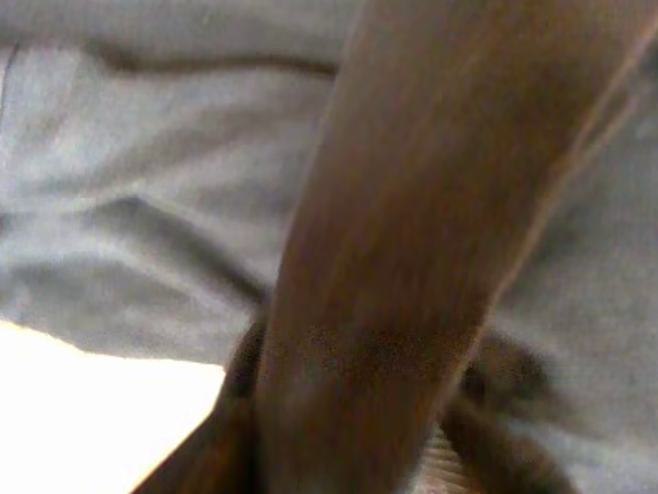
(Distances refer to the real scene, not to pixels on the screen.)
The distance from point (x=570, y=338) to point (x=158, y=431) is 7 inches.
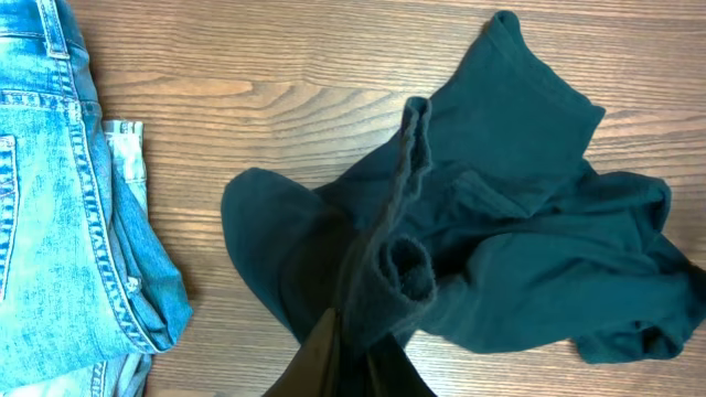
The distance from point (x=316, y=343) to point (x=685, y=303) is 15 inches.
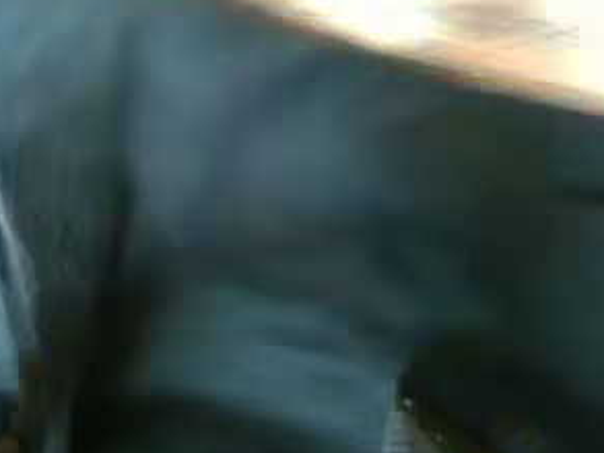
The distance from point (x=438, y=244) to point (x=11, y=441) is 3 inches.
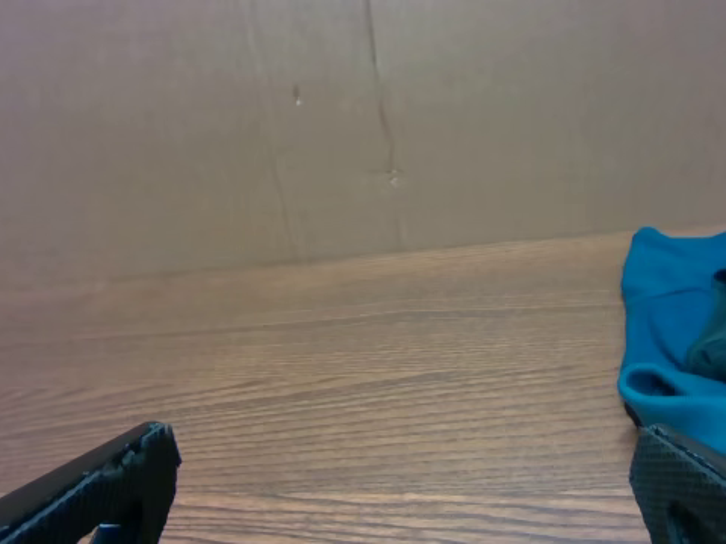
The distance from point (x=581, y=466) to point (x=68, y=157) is 28 inches.
